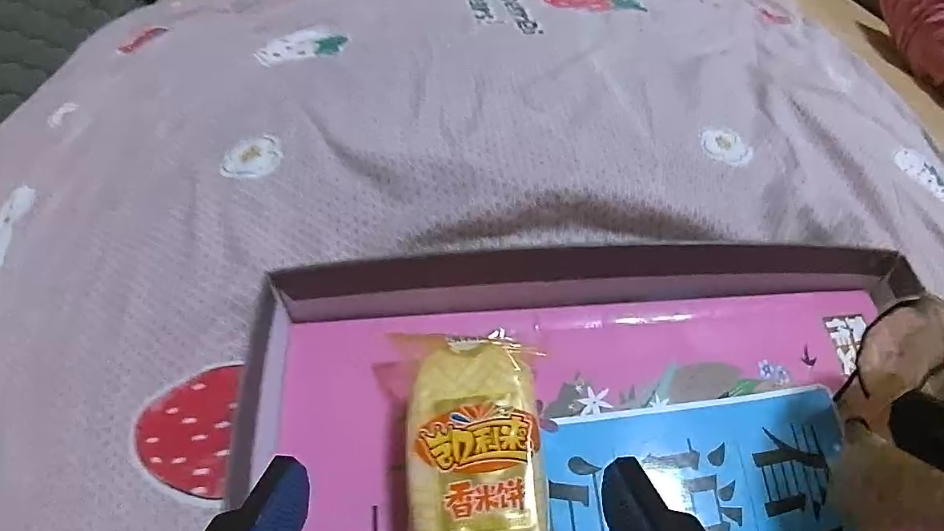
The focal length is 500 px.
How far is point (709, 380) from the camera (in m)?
0.18
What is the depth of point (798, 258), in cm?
18.4
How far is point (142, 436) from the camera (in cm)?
16.4
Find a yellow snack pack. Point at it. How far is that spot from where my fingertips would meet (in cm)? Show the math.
Where the fingertips would meet: pixel (459, 462), depth ≈ 13.1 cm
Yellow snack pack: pixel (474, 472), depth ≈ 13.6 cm
Forward = object depth − fingertip depth = 13.6 − 13.1 = 0.5 cm
Right of the fingertips ≈ 0.4 cm
Down from the fingertips ≈ 0.5 cm
Total distance = √(forward² + right² + down²) = √(0.5² + 0.4² + 0.5²) = 0.8 cm
